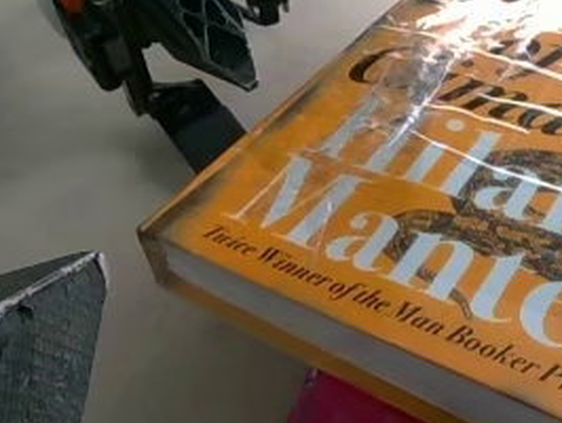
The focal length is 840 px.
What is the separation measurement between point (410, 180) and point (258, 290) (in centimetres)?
5.9

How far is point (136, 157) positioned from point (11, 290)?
27.2 centimetres

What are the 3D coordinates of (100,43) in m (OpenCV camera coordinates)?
(-0.069, -0.064, 0.322)

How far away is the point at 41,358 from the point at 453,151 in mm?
198

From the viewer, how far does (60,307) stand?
9.0cm

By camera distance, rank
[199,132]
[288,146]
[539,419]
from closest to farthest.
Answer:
[539,419] → [288,146] → [199,132]

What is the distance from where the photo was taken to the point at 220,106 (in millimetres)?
362

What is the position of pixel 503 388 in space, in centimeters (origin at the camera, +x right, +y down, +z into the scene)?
(5.4, 4.3, 20.2)

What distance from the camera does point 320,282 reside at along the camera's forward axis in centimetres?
23.1

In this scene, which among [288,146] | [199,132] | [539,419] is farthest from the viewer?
[199,132]

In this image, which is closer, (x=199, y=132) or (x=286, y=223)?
(x=286, y=223)

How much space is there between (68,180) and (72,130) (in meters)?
0.031

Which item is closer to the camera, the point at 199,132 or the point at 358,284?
the point at 358,284

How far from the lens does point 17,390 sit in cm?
7.9

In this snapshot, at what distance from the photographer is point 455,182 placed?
25.2cm

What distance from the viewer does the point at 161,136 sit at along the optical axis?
0.362 meters

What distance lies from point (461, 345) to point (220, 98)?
0.209m

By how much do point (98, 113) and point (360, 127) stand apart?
0.479ft

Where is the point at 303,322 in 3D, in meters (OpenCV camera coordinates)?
(0.006, 0.031, 0.233)

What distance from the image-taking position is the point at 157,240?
249 millimetres

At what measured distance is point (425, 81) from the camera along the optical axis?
0.289 meters

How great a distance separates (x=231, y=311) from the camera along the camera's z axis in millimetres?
252

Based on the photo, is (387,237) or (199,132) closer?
(387,237)
